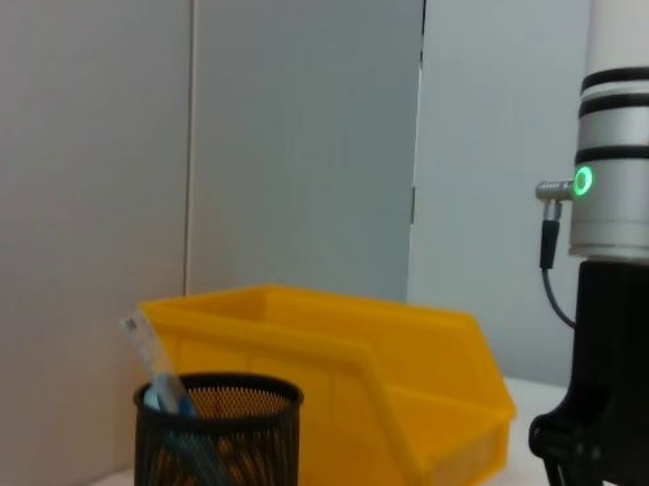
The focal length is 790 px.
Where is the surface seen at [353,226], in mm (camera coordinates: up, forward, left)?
(17, 828, -30)

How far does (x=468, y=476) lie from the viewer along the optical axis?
483mm

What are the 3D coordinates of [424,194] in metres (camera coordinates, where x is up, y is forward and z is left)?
(0.058, 0.939, -0.119)

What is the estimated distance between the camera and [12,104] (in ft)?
1.53

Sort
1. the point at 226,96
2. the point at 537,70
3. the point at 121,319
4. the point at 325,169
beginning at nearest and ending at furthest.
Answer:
1. the point at 121,319
2. the point at 226,96
3. the point at 325,169
4. the point at 537,70

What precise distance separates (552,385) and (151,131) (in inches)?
22.15

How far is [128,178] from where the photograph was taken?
55.0cm

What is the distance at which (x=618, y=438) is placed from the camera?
0.33 m

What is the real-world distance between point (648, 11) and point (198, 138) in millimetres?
360

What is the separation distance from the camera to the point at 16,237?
477mm

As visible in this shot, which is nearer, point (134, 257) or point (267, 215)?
point (134, 257)

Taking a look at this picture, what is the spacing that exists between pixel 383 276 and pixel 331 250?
4.90 inches

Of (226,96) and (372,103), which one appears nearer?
(226,96)

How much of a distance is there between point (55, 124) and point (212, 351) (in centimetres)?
17.3

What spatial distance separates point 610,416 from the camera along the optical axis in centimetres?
32.8

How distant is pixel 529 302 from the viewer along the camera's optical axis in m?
0.91

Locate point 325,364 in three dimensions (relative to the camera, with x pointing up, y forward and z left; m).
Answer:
(-0.070, 0.453, -0.001)

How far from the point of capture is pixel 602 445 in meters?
0.33

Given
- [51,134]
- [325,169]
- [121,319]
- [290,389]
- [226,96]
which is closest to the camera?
[290,389]

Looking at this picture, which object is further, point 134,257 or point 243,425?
point 134,257

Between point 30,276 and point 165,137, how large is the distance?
0.481 ft

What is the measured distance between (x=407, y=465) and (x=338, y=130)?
427 mm

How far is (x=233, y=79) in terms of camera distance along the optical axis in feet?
2.09
